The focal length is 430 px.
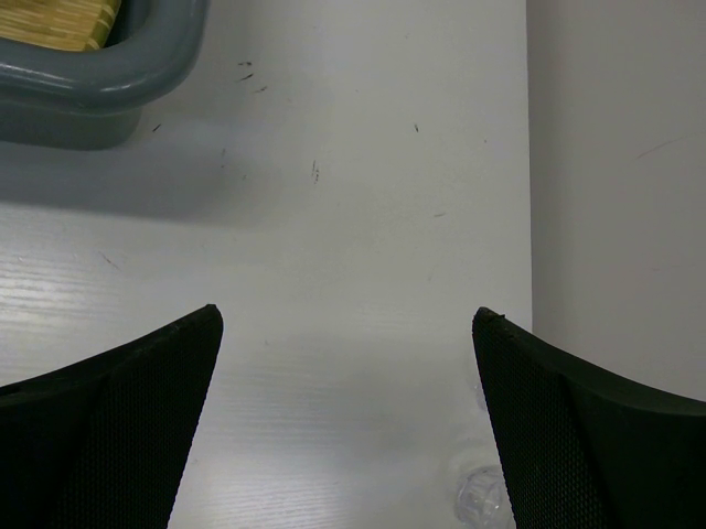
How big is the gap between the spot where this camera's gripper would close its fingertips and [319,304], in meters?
0.183

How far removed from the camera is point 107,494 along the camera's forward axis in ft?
0.275

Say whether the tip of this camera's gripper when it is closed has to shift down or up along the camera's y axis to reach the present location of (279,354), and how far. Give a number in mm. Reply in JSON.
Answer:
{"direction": "down", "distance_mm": 48}

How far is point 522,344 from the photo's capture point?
107 mm

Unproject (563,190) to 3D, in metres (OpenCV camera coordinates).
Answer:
(0.205, -0.073, 0.440)

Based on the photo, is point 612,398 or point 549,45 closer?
point 612,398

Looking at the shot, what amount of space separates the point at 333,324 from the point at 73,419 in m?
0.260

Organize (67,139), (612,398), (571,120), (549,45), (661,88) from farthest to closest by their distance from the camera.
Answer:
(549,45)
(571,120)
(661,88)
(67,139)
(612,398)

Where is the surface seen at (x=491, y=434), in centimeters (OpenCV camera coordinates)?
(11.3, 15.3, 38.0)

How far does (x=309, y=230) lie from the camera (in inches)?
13.17

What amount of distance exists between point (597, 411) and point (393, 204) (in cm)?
30.9

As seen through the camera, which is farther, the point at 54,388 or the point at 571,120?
the point at 571,120

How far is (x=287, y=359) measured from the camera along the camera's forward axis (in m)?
0.313

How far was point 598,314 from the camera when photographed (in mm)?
391

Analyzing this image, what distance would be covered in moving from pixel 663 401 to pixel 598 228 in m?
0.374

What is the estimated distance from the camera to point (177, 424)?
0.114 metres

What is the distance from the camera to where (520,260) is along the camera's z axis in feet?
1.386

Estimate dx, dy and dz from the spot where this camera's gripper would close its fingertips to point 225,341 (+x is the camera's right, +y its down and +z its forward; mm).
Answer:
(-88, 36, 148)

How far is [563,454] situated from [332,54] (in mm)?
360

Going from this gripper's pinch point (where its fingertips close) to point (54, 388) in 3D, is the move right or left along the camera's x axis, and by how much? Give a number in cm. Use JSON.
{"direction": "left", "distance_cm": 5.0}

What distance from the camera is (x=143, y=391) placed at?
9.7 cm

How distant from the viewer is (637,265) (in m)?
0.363

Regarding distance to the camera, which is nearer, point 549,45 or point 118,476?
point 118,476

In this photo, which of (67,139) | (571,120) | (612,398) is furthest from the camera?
(571,120)

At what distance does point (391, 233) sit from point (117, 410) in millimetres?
293

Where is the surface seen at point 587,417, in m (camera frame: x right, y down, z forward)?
(0.038, 0.027, 0.073)

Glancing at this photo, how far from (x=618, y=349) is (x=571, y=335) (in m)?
0.047
